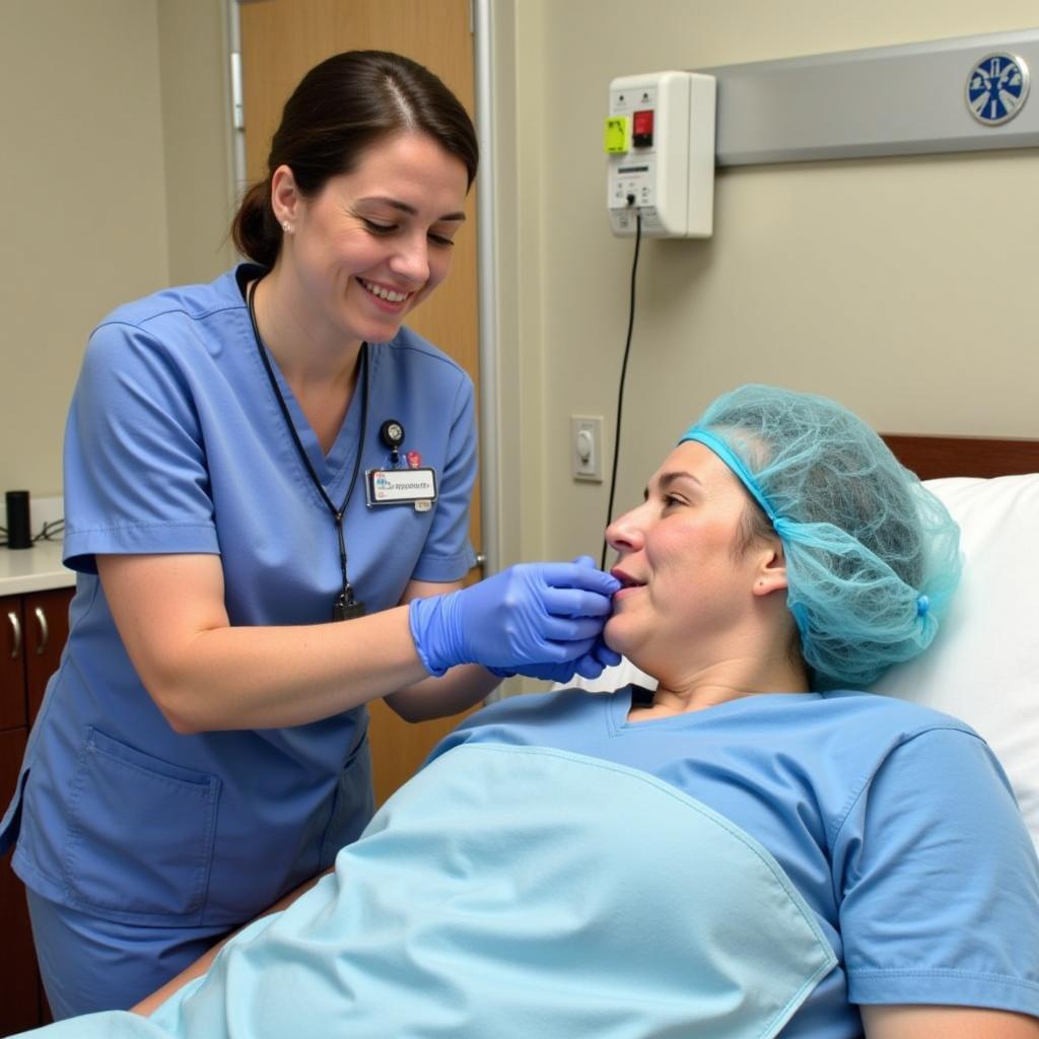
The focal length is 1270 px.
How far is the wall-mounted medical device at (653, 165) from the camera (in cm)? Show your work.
Edges: (662, 71), (661, 238)
True size ≈ 27.0 cm
Size in the image = √((662 − 661)² + (238 − 71)²) = 167 px
Distance = focal length × true size ÷ size in the image = 1270 × 27.0 ÷ 167 = 205.3 cm
